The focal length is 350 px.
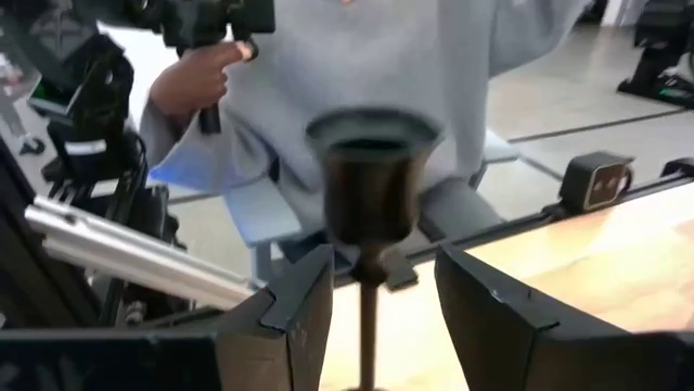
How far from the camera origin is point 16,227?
17.5 centimetres

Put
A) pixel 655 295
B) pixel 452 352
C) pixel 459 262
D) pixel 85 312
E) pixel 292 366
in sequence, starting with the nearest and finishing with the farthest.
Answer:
pixel 292 366 < pixel 459 262 < pixel 85 312 < pixel 452 352 < pixel 655 295

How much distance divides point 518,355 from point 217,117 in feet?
1.41

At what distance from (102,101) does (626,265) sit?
503mm

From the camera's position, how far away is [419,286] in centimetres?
30.3

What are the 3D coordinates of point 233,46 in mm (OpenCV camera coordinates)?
(-123, -162, 376)

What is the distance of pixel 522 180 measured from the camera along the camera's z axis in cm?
217.3

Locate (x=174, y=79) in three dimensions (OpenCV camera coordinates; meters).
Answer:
(-0.194, -0.130, 0.389)

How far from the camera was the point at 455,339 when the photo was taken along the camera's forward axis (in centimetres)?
9.0

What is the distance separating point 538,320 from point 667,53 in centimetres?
82.6

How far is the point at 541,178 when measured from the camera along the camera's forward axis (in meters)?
2.20

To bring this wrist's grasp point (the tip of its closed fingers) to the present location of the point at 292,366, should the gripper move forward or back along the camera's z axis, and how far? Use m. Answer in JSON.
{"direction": "back", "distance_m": 0.047}

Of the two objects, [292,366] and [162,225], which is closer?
[292,366]

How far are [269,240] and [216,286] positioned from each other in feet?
0.57

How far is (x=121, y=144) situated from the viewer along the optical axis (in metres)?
0.36

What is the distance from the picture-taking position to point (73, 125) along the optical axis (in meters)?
0.33

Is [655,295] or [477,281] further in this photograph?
[655,295]

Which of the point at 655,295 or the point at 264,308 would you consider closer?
the point at 264,308

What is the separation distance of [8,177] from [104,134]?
0.672 ft

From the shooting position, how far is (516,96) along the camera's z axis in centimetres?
349.2

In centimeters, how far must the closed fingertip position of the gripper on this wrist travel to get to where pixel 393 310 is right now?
19.0

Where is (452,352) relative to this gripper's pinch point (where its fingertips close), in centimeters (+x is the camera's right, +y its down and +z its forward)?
(6.3, 9.1, 13.7)

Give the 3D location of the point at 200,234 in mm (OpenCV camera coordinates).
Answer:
(-575, 144, 1362)

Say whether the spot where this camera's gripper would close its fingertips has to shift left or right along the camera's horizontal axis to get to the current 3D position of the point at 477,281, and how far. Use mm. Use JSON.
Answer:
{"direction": "right", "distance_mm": 18}

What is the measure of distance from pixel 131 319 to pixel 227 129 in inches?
10.48

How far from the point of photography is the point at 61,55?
30.4 cm

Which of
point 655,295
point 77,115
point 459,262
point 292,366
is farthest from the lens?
point 77,115
